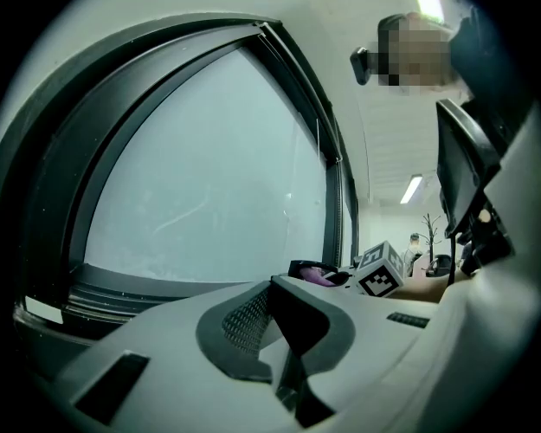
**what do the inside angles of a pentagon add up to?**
they add up to 540 degrees.

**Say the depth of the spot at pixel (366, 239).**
About 228.0 centimetres.

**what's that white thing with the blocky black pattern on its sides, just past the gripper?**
it looks like a cube with square fiducial markers printed on it.

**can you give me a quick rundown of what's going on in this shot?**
it's a wide fisheye view of a bright indoor room, with a big dark-framed pane on the left and a black gripper at the bottom. a person with a blurred face is at the upper right, and there are lights on the ceiling. a thin branchy plant shows up further back.

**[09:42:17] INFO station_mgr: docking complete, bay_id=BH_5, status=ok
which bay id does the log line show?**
the bay id is BH_5.

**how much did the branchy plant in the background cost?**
i can't tell what the plant cost from a photo.

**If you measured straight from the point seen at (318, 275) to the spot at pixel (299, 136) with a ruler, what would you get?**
About 54.0 centimetres.

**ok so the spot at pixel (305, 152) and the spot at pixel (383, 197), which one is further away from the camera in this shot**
The spot at pixel (383, 197).

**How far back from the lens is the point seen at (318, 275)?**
About 28.4 centimetres.

